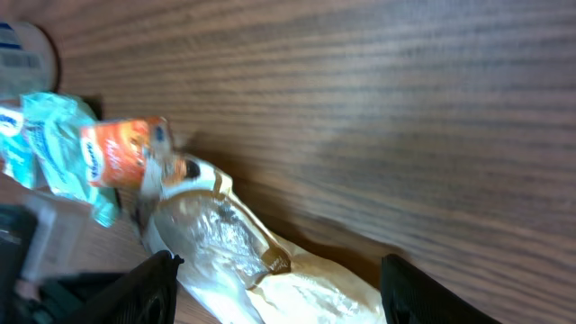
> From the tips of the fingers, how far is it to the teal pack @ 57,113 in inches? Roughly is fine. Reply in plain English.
Something like 10 in.
